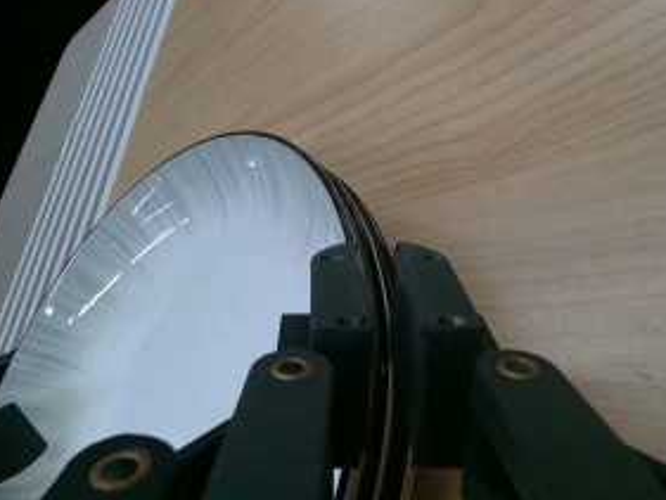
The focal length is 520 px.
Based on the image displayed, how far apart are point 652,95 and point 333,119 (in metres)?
0.122

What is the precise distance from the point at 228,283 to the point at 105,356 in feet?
0.213

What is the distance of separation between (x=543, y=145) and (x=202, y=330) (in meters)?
0.129

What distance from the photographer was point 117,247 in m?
0.202

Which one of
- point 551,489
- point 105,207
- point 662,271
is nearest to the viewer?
point 551,489

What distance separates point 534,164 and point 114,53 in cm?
48.0

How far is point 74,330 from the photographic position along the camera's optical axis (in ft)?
0.671

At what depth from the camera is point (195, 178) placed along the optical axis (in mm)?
188

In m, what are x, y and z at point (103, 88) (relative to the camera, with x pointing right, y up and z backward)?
(-0.216, 0.152, -0.484)

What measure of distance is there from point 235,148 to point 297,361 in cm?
12.1

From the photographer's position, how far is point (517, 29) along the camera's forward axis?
170 millimetres

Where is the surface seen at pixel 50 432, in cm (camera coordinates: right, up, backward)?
(-10.7, -6.9, -19.3)

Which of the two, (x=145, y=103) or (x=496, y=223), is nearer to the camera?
(x=496, y=223)

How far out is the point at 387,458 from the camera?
0.275ft

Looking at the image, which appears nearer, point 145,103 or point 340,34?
point 340,34

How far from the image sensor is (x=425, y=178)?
17.1 cm

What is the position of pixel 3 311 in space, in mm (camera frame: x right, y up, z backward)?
(-271, -51, -422)

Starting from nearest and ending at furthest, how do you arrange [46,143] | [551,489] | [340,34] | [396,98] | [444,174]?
[551,489] → [444,174] → [396,98] → [340,34] → [46,143]

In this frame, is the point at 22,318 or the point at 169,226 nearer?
the point at 169,226

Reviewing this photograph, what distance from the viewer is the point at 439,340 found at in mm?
73

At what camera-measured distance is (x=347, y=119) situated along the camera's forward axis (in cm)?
21.3

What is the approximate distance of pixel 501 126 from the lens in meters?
0.159

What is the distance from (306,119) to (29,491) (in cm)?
18.3
